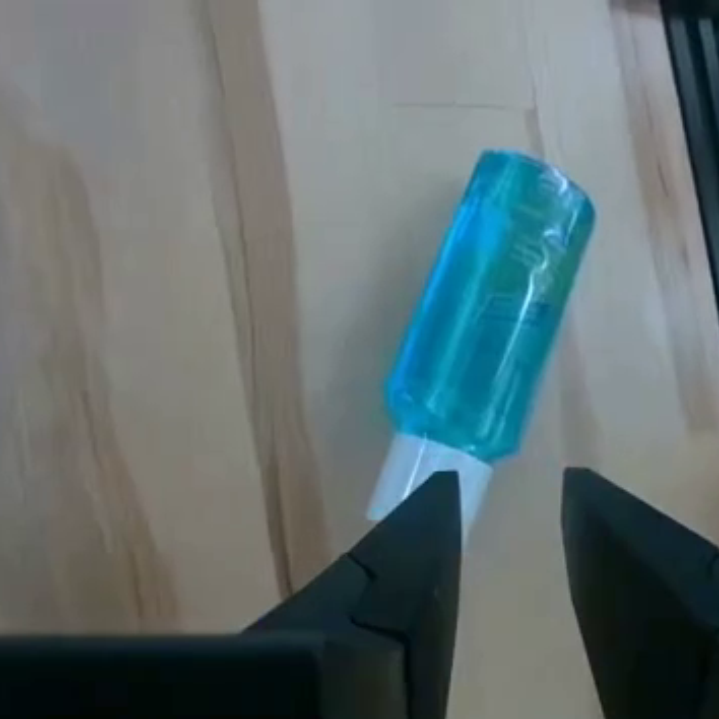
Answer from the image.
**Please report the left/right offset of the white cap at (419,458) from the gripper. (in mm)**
It's 18 millimeters to the left.

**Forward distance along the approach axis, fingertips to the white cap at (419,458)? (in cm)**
2.5 centimeters more.

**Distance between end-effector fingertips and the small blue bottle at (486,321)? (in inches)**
1.7 inches.

